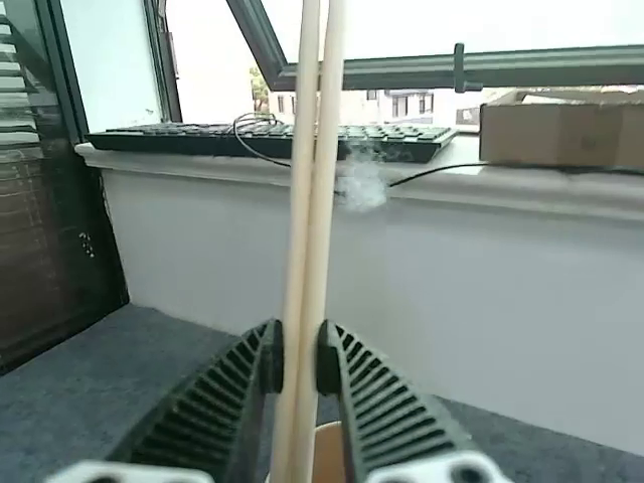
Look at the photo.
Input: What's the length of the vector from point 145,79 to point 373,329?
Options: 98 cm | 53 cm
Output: 53 cm
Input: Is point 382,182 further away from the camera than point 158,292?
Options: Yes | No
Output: No
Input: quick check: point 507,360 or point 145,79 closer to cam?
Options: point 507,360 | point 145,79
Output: point 507,360
